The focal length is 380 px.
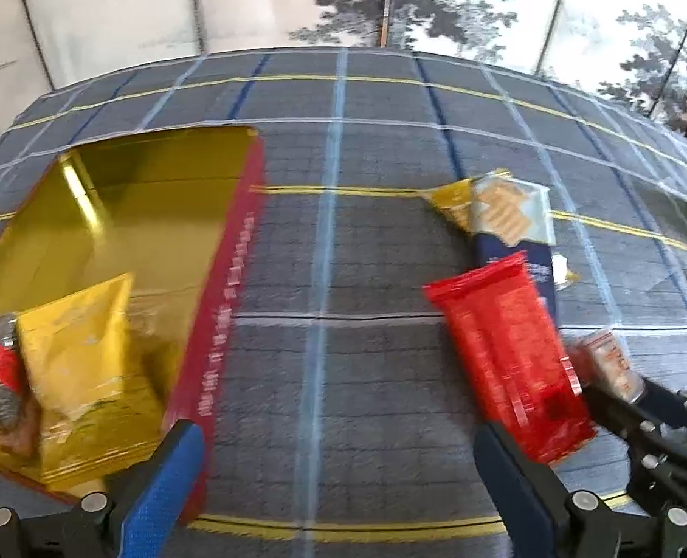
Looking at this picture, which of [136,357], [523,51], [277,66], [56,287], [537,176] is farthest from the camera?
[523,51]

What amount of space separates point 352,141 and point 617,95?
121.3 cm

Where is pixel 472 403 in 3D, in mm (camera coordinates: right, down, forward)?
(66, 63, 176)

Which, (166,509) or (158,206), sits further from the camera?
(158,206)

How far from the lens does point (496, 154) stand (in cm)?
31.7

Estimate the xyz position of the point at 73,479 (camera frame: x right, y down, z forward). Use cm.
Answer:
(-12.2, 8.6, 11.7)

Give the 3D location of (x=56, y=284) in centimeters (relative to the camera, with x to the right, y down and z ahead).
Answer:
(-20.5, -0.2, 21.1)

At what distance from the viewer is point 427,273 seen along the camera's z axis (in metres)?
0.23

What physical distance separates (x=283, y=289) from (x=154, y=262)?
3.61 inches

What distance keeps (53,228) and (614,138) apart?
64.7 cm

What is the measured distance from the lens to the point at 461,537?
0.13 metres

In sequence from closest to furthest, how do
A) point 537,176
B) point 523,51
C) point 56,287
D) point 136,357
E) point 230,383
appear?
point 136,357
point 230,383
point 56,287
point 537,176
point 523,51

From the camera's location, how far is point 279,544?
0.434ft

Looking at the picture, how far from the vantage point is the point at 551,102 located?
0.43 meters

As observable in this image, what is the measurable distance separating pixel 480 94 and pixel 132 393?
46.5 centimetres

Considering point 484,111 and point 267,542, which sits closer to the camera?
point 267,542

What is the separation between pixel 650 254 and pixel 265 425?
345mm

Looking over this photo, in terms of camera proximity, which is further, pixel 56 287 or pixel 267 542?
pixel 56 287

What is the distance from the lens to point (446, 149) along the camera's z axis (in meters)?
0.31

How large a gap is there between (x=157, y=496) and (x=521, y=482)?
0.09 metres

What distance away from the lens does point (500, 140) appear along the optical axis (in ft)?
1.10

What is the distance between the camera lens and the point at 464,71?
17.72 inches

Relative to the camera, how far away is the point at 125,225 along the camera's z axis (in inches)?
9.63
